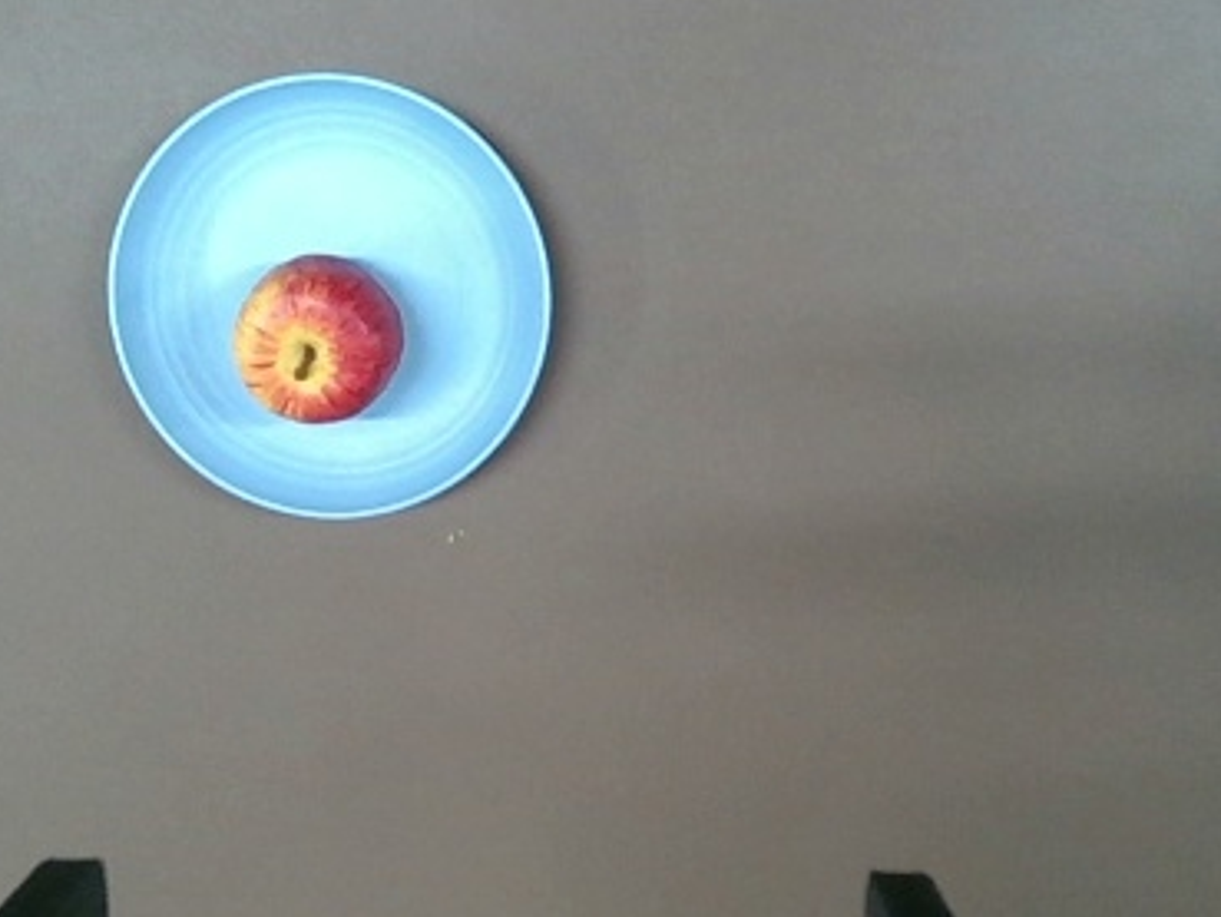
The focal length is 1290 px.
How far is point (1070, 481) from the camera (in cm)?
61.3
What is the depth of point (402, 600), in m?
0.63
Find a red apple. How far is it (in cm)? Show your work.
Position in the image: (322, 342)
Edges: (236, 340), (402, 340)
Size in the image = 402 - 236 = 166 px
True size ≈ 7.0 cm
Depth = focal length * true size / size in the image = 1290 * 7.0 / 166 = 54.4 cm
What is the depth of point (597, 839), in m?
0.65
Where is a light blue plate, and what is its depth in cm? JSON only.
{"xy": [454, 362], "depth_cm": 59.6}
